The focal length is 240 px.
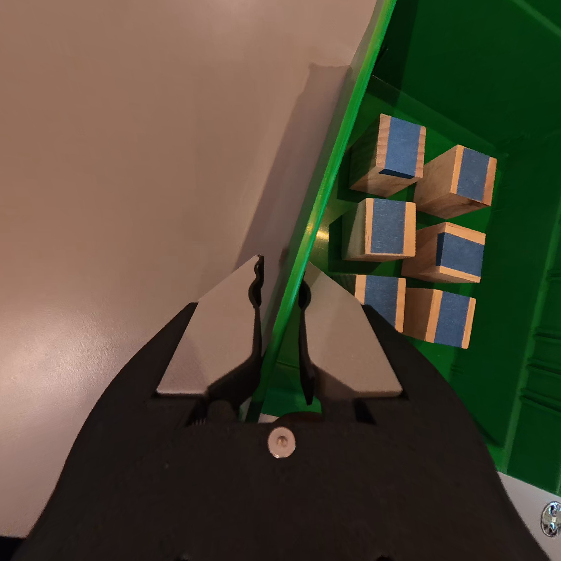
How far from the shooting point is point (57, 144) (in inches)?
6.25

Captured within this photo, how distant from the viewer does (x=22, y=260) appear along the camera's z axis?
0.502 feet

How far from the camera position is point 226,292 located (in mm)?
101

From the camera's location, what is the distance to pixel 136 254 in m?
0.168

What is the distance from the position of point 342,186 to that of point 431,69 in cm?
11.8

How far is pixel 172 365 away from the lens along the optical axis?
0.070 m

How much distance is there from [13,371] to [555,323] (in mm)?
365

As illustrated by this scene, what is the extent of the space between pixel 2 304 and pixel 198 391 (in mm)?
178

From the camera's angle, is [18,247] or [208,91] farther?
[208,91]

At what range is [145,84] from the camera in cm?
17.1

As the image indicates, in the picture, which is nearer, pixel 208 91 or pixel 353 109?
pixel 353 109

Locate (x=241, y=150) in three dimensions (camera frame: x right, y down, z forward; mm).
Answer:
(-31, -103, 186)

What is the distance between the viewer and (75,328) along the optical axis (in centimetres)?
15.9

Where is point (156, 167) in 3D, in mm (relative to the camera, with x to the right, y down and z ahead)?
(-90, -83, 172)

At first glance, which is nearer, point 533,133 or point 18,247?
point 18,247

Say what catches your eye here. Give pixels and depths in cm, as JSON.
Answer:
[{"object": "green bin", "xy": [485, 76], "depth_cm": 18.5}]

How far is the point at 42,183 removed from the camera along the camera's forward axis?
0.156m

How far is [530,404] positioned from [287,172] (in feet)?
0.799
